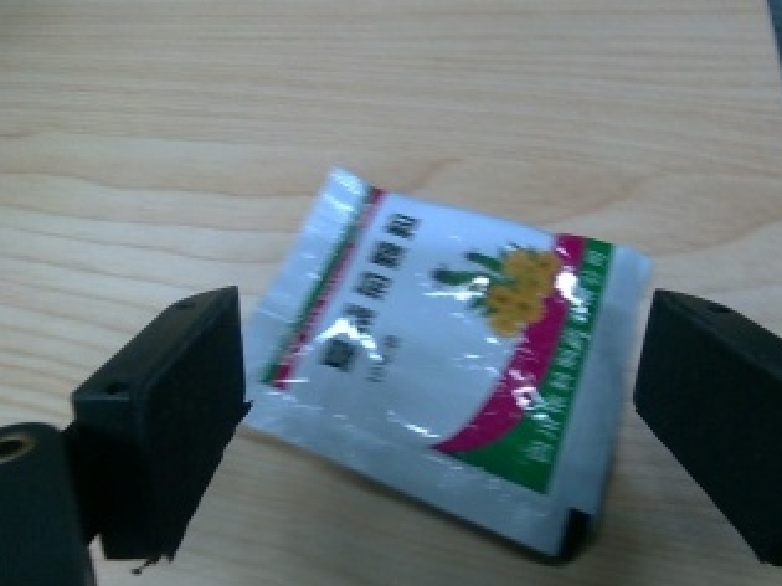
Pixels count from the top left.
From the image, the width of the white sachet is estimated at 3 inches.
